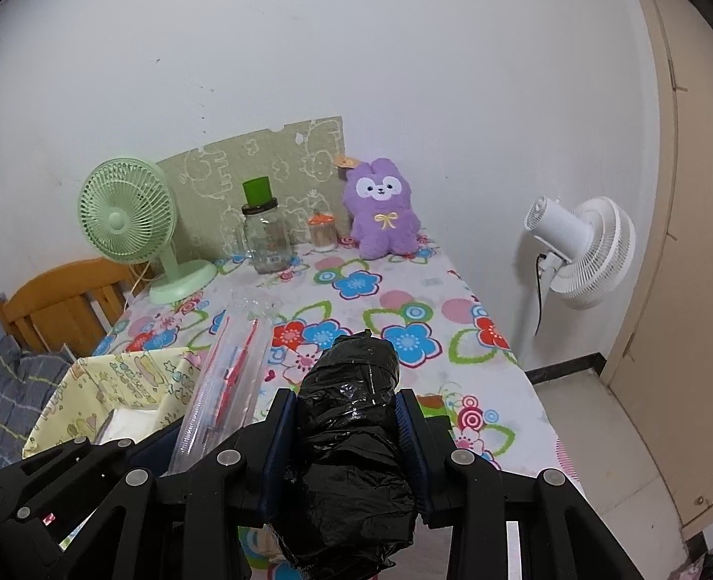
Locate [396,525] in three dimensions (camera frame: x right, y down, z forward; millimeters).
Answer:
(12, 64, 68)

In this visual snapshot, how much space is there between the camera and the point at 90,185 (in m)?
0.384

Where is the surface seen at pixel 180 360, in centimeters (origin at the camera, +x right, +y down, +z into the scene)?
(-16.6, 6.4, 25.6)

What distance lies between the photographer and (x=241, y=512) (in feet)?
0.188

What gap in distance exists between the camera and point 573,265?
0.595m

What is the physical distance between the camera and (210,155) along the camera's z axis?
0.607 m

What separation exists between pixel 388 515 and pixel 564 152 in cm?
91.5

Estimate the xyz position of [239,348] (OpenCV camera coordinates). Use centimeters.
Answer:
(-5.3, 2.6, 13.4)

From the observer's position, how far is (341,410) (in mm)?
101

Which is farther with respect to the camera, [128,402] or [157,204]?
[157,204]

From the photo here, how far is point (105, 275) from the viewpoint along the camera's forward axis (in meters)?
0.662

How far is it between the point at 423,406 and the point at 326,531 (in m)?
0.223

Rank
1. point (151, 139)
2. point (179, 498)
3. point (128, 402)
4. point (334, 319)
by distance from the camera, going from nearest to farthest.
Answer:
point (179, 498) < point (128, 402) < point (334, 319) < point (151, 139)

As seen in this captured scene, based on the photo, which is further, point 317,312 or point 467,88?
point 467,88

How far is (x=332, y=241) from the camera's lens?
2.188 feet

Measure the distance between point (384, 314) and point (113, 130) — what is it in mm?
772

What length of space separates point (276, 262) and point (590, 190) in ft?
2.933

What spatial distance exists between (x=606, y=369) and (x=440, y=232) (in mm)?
1043

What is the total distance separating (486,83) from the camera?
0.564 metres

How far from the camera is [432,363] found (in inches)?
13.76

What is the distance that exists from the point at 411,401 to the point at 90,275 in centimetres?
95.9

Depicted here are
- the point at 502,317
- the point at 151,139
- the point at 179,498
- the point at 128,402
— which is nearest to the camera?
the point at 179,498

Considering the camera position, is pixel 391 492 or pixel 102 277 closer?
pixel 391 492
